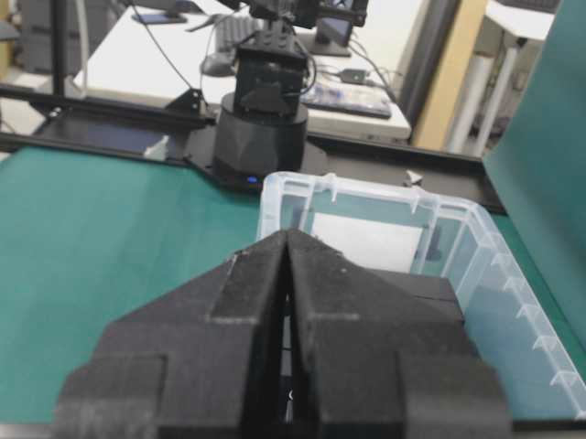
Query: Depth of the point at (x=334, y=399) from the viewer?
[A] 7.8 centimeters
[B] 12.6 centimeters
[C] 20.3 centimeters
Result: [A]
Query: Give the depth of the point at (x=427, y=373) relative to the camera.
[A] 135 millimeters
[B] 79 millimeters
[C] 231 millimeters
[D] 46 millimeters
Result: [B]
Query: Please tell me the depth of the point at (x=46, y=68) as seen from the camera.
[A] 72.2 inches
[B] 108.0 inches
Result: [B]
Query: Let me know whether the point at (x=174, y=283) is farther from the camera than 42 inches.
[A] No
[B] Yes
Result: [A]
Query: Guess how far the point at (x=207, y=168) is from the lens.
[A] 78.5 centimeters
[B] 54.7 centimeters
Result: [A]
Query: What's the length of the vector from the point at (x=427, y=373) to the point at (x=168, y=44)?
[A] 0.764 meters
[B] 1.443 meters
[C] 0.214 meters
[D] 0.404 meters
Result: [B]
